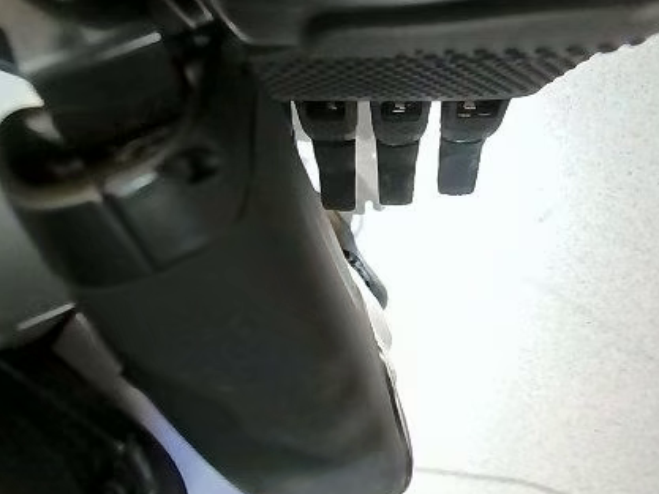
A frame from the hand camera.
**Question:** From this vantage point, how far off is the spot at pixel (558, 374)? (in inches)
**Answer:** 24 in.

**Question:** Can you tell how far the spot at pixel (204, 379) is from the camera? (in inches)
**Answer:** 3 in.

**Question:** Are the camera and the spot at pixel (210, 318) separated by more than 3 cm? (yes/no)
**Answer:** Yes.

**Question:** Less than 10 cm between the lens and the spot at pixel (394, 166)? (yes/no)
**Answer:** No.

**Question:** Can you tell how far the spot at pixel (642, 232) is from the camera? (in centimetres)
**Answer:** 59 cm.

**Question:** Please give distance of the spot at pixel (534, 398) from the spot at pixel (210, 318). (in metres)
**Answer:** 0.66 m.

